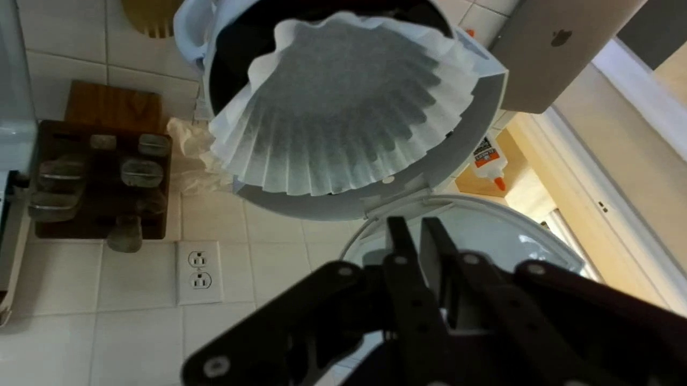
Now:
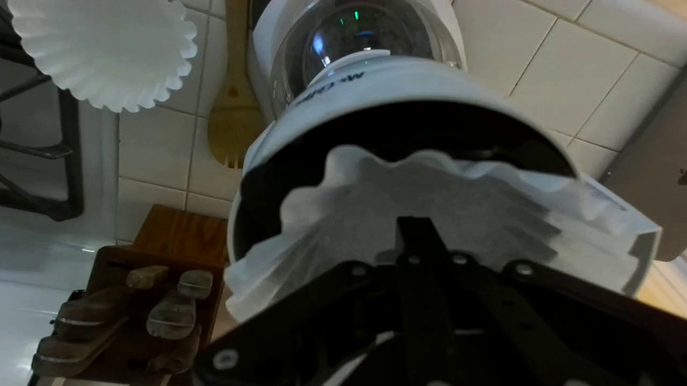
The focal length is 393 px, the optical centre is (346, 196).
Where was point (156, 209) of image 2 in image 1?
[76, 85]
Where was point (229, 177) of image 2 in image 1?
[152, 48]
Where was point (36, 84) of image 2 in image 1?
out of view
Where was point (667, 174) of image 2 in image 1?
[543, 37]
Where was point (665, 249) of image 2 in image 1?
[537, 102]
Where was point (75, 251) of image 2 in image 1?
out of view
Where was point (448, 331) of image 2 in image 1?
on the gripper
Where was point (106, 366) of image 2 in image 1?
[77, 225]
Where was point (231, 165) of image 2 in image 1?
[152, 34]
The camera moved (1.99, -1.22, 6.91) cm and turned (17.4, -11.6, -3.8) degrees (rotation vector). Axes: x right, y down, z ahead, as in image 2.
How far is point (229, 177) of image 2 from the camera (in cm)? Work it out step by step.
Same point in image 1: (152, 48)
Lens distortion: small
With the camera's turn undone = (152, 48) rotated by (-17.4, 11.6, 3.8) degrees = (257, 171)
Shift in x = 257 - 229 = 28 px
Pixels from centre = 257 - 346 = -89 px
Depth = (focal length · move right - pixels from centre · move ahead) / shift = (393 · 1.99 - (-89) · 6.91) / 28 = (782.07 - (-614.99)) / 28 = 1397.06 / 28 = 49.9 cm
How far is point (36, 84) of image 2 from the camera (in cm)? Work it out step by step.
Same point in image 1: out of view, so can't triangulate
Depth ≈ 39.8 cm
